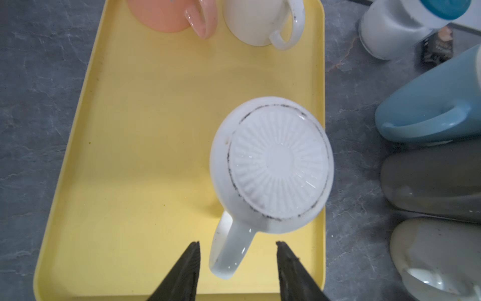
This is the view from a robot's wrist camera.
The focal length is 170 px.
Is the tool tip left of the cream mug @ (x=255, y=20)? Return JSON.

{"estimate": true}

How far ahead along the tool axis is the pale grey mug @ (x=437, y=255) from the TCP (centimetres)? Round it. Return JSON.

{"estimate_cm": 4}

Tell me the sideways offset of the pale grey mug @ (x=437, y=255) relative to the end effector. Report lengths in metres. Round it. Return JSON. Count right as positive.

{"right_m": 0.20}

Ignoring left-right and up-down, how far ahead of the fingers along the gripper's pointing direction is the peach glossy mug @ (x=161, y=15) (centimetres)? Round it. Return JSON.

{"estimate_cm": 17}

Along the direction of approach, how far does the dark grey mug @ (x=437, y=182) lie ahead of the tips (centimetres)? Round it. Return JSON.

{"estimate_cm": 8}

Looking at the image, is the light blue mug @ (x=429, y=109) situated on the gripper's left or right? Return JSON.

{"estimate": "right"}

